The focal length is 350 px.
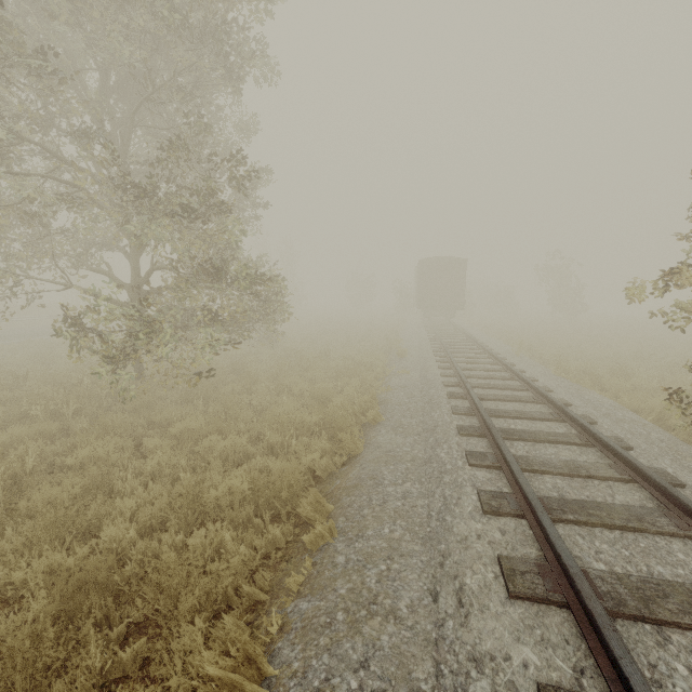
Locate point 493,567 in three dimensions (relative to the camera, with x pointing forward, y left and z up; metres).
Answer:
(2.96, -1.26, -1.89)

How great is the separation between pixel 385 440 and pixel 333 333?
14.5 metres

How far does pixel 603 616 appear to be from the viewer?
226cm

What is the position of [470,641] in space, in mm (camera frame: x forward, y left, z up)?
(2371, -856, -2027)

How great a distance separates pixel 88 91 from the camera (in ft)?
26.9

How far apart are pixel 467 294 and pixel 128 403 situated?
3298 centimetres

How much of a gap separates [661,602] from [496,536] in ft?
3.85

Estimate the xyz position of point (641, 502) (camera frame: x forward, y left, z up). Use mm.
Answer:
(3906, -3339, -1764)

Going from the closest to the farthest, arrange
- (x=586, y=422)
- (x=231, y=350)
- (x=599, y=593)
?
(x=599, y=593) → (x=586, y=422) → (x=231, y=350)

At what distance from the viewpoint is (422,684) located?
2.20 metres

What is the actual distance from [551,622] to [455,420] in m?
4.01

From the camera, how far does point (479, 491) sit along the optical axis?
3996 millimetres

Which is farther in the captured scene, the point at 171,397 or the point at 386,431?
the point at 171,397

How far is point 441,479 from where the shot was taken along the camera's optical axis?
4.46 m

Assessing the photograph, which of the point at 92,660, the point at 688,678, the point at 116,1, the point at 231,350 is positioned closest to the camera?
the point at 688,678

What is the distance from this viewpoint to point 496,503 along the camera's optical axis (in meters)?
3.77

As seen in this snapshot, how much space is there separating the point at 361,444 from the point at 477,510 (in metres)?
2.24

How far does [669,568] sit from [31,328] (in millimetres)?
32072

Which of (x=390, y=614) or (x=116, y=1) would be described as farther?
(x=116, y=1)

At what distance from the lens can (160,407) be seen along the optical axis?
8.15 m

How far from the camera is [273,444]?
249 inches

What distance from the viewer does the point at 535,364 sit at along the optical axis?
12398mm
